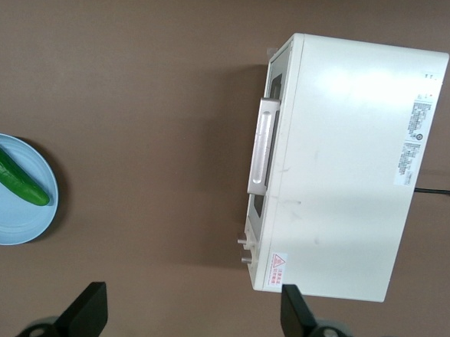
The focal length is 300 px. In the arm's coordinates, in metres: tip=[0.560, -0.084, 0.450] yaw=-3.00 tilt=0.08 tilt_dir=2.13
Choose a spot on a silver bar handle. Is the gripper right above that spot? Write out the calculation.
Silver bar handle: pixel (270, 106)
Where the gripper would land: (207, 165)
Error right in the image: about 0.088 m
Error up in the image: about 0.104 m
Image right, in the arm's axes = (cos(yaw), sin(yaw)) = (cos(-3.00), sin(-3.00)) = (-0.990, -0.141)
Image up, in the arm's axes = (-sin(yaw), cos(yaw)) = (0.141, -0.990)
Move = error right * image right + error up * image up = 0.088 * (-0.990, -0.141) + 0.104 * (0.141, -0.990) = (-0.072, -0.115) m
Goal = tip + move = (0.560, -0.084) + (-0.072, -0.115) = (0.488, -0.199) m
Distance to move = sqrt((-0.072)^2 + (-0.115)^2) = 0.136 m
Lined up (within 0.02 m)? 0.136 >= 0.02, so no
